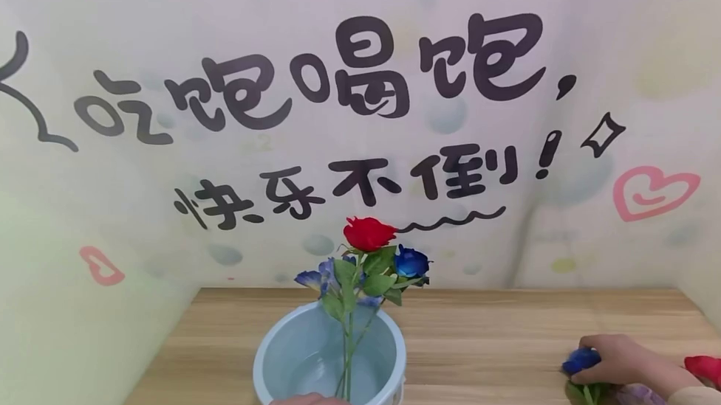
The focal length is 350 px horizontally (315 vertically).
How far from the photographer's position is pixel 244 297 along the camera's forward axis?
0.786 m

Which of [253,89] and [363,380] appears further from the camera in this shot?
[363,380]

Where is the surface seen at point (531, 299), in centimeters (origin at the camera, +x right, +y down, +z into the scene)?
(34.5, 21.6, 68.1)

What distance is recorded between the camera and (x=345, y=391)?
0.485 m

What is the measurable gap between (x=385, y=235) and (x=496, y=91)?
0.253 meters

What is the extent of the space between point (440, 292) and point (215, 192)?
0.480 metres

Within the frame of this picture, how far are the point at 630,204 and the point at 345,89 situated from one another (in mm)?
510

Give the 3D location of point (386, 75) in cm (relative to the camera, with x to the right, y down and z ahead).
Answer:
(3.3, -17.7, 45.7)

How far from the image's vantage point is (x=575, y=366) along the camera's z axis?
517 millimetres

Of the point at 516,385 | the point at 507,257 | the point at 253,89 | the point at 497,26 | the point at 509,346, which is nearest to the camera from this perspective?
the point at 497,26

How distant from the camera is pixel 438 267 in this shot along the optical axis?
681 mm

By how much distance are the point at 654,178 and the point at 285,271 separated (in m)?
0.677

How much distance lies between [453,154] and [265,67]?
27.9 centimetres

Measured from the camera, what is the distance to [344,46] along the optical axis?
1.444 feet

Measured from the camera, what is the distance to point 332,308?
49.6cm

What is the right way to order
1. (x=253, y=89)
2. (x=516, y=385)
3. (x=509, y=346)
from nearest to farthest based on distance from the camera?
1. (x=253, y=89)
2. (x=516, y=385)
3. (x=509, y=346)

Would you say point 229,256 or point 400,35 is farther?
point 229,256

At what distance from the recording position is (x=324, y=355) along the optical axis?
0.534 m

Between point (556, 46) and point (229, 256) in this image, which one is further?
point (229, 256)

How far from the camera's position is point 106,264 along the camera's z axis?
1.844 feet

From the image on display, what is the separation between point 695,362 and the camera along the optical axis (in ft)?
1.608

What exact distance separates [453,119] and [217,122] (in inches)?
12.60

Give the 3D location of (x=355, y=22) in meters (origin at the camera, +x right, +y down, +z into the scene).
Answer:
(-0.005, -0.231, 0.425)
